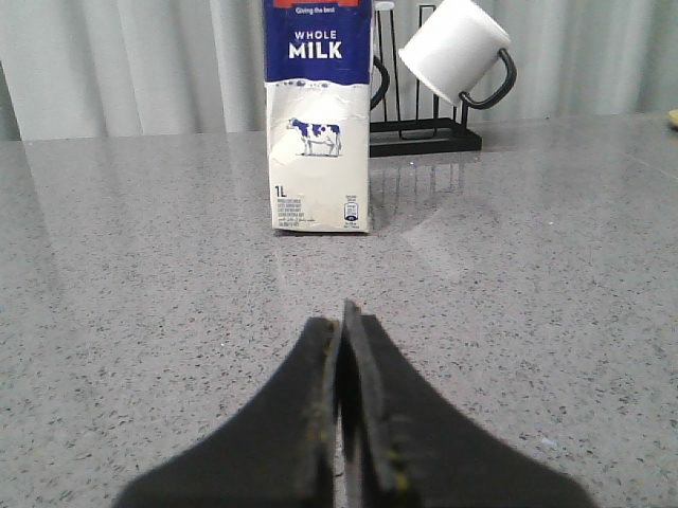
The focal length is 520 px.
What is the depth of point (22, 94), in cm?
72.9
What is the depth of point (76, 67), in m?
0.719
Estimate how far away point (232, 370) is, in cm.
25.0
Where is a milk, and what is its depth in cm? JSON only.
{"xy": [319, 118], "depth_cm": 35.8}
